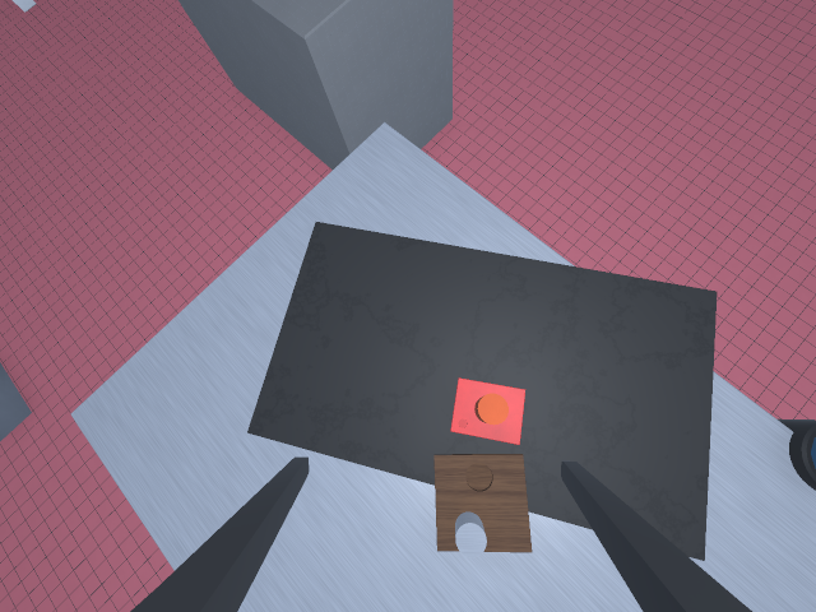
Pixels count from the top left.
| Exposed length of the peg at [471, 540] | 5.1 cm |
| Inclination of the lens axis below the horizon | 73 degrees |
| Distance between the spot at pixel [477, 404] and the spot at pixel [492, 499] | 15.9 cm |
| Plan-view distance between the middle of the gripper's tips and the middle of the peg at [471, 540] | 12.2 cm |
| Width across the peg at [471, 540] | 3.5 cm |
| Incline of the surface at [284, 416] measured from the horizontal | 0 degrees |
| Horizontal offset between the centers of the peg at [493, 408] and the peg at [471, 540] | 14.4 cm |
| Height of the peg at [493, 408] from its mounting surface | 5.7 cm |
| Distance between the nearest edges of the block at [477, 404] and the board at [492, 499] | 1.6 cm |
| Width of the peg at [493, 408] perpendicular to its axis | 3.2 cm |
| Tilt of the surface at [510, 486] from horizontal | 0 degrees |
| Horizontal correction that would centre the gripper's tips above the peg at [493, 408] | 5.5 cm |
